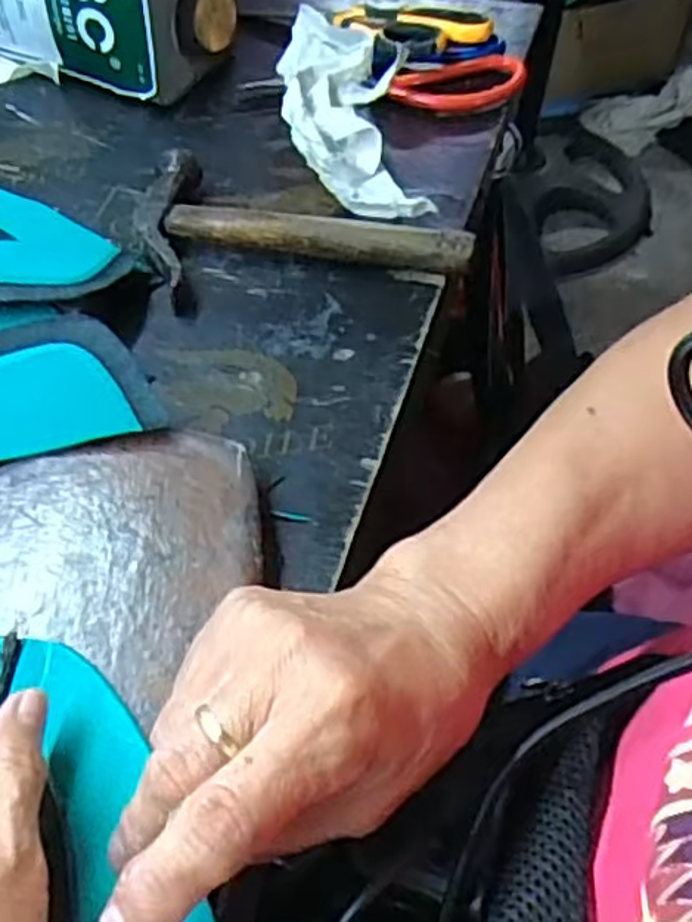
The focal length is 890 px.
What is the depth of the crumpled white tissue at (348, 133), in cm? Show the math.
Edges: (312, 6), (360, 218)
Actual size parallel to the image plane ≈ 13.5 cm
Size in the image = √((360 − 312)² + (218 − 6)²) = 217 px
Depth = focal length × actual size / size in the image = 890 × 13.5 / 217 = 55.4 cm
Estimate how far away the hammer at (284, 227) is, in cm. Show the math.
Edges: (152, 184), (463, 273)
Actual size parallel to the image plane ≈ 17.9 cm
Size in the image = √((463 − 152)² + (273 − 184)²) = 323 px
Depth = focal length × actual size / size in the image = 890 × 17.9 / 323 = 49.3 cm
